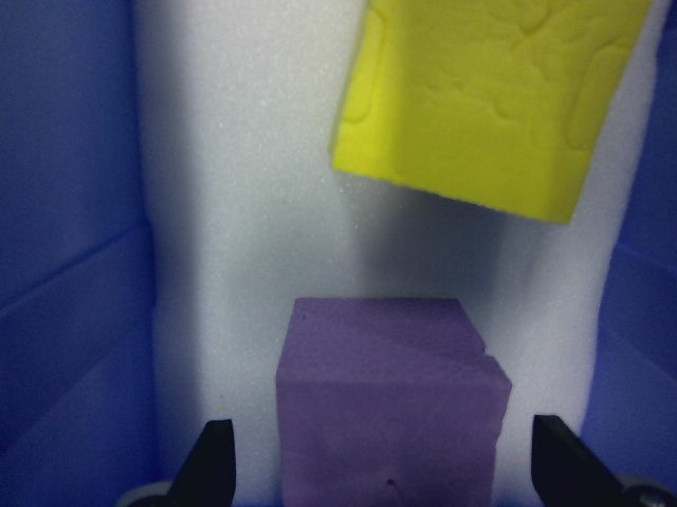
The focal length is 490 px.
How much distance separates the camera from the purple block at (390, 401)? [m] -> approximately 0.130 m
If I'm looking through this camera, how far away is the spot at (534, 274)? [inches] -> approximately 7.2 in
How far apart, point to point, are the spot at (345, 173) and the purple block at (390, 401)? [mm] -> approximately 82 mm
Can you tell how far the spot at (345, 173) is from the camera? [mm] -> approximately 174 mm
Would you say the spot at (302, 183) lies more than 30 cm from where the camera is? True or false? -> false
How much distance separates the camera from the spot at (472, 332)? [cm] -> approximately 16.1 cm
